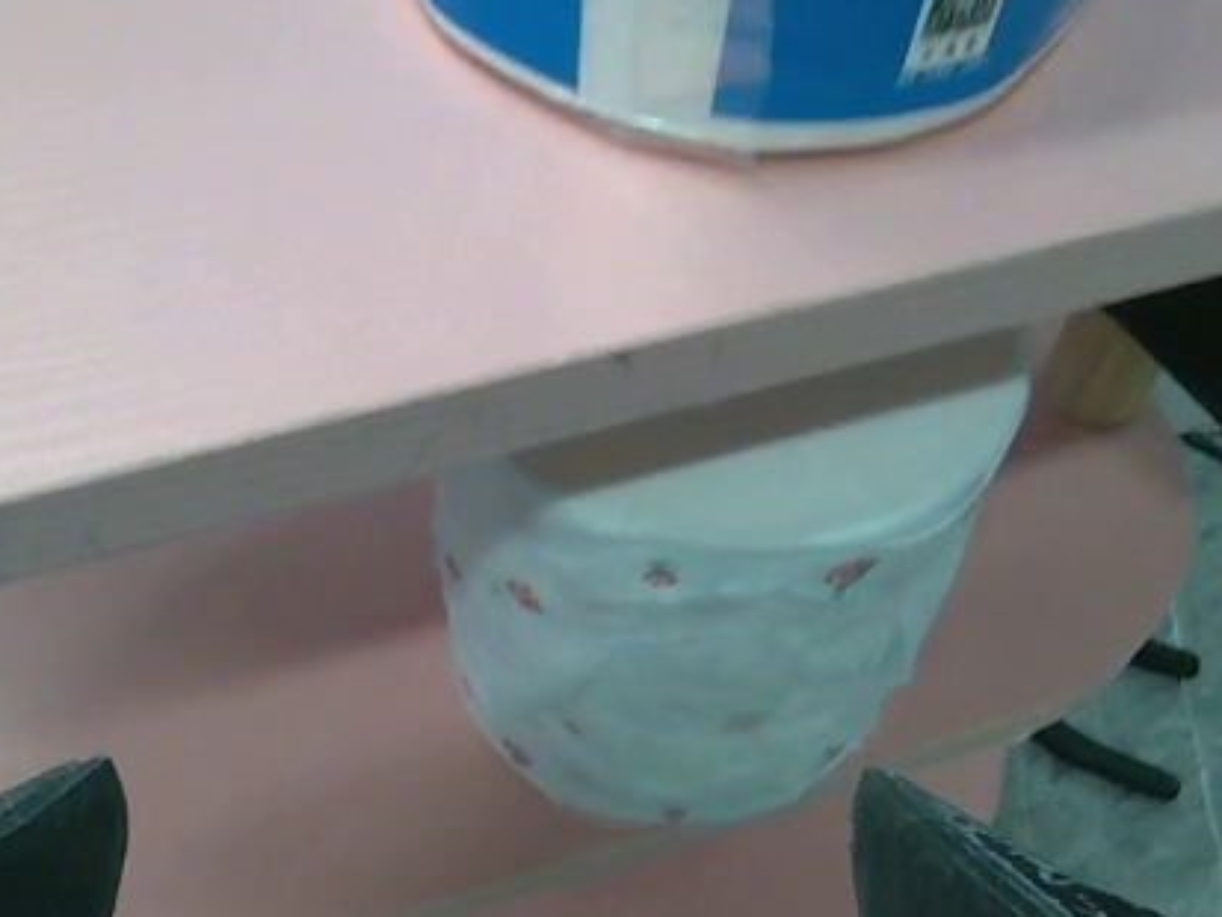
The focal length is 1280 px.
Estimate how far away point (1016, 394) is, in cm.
22.6
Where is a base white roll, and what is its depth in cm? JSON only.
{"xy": [699, 563], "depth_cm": 21.4}
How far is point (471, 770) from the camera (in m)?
0.310
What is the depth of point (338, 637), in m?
0.329
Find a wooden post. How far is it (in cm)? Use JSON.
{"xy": [1099, 371], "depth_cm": 35.5}
